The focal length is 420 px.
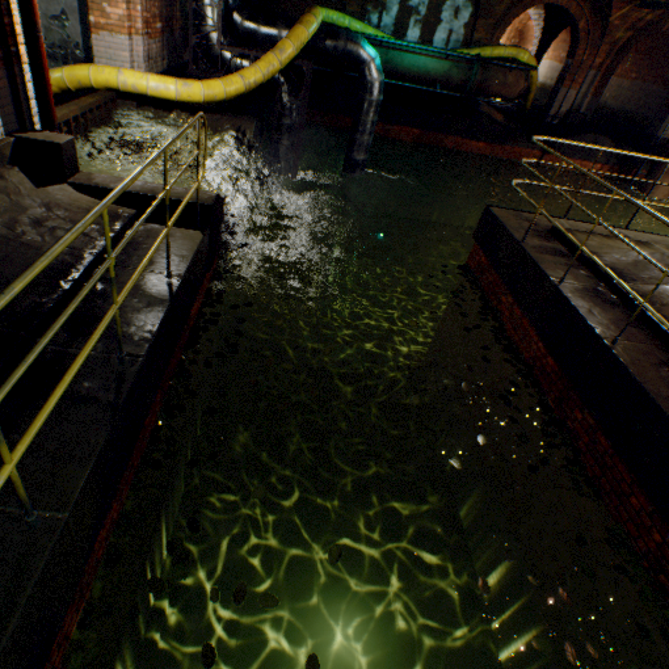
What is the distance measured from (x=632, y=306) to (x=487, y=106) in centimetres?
1990

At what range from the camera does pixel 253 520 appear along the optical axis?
7469 millimetres

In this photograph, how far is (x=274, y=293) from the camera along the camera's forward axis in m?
12.7

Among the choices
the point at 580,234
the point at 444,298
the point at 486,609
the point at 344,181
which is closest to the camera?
the point at 486,609

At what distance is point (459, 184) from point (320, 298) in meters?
8.49

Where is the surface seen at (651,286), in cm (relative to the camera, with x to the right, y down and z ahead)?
(430, -68, 600)

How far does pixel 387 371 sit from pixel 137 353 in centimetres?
816

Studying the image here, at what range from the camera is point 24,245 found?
3.76 meters

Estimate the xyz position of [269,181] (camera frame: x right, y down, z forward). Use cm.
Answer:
(-170, -399, 1054)

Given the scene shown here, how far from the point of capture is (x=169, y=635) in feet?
18.6

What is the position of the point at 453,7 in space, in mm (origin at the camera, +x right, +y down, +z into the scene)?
(4463, -12411, 15373)

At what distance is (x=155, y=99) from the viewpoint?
7542 mm

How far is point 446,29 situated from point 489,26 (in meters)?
1.57

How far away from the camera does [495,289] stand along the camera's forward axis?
24.4 feet

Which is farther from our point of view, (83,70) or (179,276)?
(83,70)

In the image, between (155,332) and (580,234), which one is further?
(580,234)

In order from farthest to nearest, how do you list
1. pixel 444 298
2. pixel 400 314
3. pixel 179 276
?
1. pixel 444 298
2. pixel 400 314
3. pixel 179 276

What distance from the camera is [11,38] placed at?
13.3 feet

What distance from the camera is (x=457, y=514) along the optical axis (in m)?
7.73

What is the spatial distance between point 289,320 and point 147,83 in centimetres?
681

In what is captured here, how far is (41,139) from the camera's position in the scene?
14.6 ft

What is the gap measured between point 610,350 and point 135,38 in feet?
30.2

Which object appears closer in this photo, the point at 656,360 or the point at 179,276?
the point at 179,276
